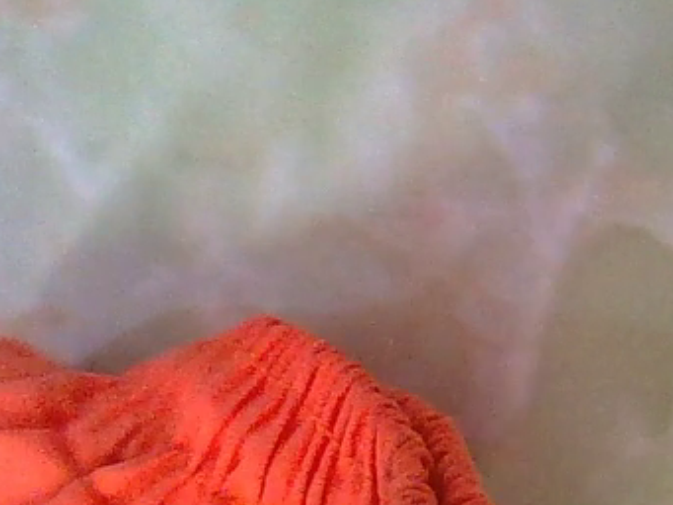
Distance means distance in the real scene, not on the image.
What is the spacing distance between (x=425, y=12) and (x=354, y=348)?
0.065 m

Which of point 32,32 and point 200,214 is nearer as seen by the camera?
point 200,214

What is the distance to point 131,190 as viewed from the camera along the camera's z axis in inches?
8.37

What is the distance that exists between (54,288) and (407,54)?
0.153 metres

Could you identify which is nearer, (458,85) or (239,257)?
(458,85)

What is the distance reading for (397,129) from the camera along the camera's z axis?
14.6cm

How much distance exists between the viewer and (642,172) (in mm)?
112

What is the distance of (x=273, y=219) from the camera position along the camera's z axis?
173 mm

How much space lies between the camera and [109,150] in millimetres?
219

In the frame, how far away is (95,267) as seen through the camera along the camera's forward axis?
9.01 inches

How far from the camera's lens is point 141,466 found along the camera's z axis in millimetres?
170

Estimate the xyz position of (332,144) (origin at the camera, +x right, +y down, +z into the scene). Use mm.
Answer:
(0, -21, 158)

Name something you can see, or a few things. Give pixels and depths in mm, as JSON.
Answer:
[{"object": "gathered waistband", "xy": [366, 448], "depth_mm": 138}]

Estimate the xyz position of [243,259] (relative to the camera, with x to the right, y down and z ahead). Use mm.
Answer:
(-21, 2, 181)

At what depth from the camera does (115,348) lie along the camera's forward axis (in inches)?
8.87

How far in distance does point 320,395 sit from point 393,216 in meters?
0.039

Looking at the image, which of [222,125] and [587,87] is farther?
[222,125]

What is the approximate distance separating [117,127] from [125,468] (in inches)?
3.63
